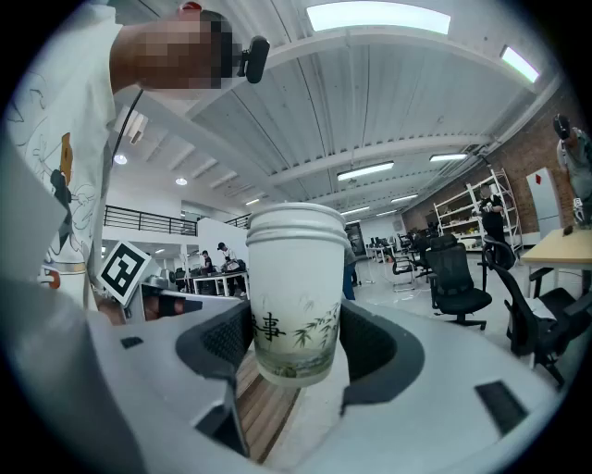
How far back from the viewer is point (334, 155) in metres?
2.071

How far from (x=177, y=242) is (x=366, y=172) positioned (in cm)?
783.6

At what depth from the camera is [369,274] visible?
355.3 cm

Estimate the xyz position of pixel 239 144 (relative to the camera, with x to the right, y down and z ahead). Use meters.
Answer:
(-0.777, -1.282, 1.646)

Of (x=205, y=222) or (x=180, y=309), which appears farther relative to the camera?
(x=205, y=222)

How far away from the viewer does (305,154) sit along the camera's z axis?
204.0 cm

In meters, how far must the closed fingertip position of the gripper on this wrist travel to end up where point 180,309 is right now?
0.142

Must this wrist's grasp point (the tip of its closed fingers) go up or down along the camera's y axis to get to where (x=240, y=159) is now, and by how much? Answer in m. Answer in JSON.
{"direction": "up", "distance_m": 1.137}

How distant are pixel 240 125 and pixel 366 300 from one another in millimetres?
3254

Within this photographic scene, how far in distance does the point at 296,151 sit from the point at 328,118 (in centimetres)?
69.9

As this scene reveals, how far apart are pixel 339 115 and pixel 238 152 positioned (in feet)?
4.670

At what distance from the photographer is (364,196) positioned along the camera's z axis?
381.9cm

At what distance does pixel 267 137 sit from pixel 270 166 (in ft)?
1.995

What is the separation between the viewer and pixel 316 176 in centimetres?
266.4

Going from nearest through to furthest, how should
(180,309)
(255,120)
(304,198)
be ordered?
1. (180,309)
2. (255,120)
3. (304,198)

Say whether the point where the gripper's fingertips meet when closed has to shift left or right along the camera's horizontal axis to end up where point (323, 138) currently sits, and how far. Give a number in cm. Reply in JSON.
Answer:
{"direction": "right", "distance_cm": 40.5}

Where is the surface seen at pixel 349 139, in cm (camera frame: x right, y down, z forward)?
(80.0, -147.3, 176.4)

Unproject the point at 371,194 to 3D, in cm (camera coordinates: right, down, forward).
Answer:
(223.4, -127.0, 373.9)

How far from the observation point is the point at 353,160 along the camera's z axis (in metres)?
2.002

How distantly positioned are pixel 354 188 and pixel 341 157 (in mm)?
1458

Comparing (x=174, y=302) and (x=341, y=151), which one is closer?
(x=174, y=302)

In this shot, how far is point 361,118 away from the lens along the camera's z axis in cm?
139.8

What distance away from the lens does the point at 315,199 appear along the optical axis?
365.0 cm

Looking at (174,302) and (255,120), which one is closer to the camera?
(174,302)

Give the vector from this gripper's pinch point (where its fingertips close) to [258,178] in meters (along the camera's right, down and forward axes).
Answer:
(-0.606, -1.043, 2.070)

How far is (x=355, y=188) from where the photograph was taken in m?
3.264

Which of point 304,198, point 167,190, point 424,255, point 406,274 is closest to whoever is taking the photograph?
point 424,255
